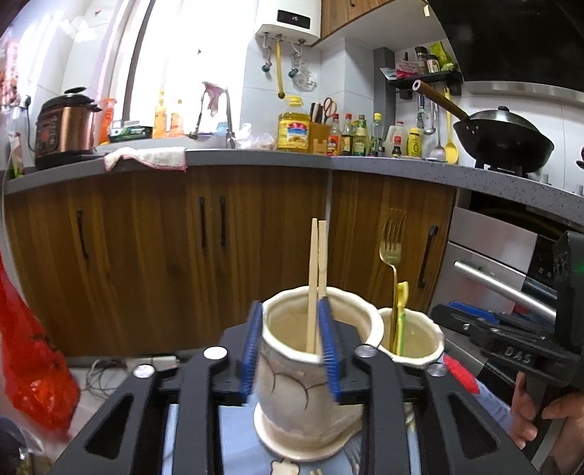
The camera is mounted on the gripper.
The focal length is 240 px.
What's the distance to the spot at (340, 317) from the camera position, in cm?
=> 17.7
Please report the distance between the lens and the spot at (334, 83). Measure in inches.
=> 44.5
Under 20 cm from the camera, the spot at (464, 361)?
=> No.
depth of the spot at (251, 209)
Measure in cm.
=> 74.5
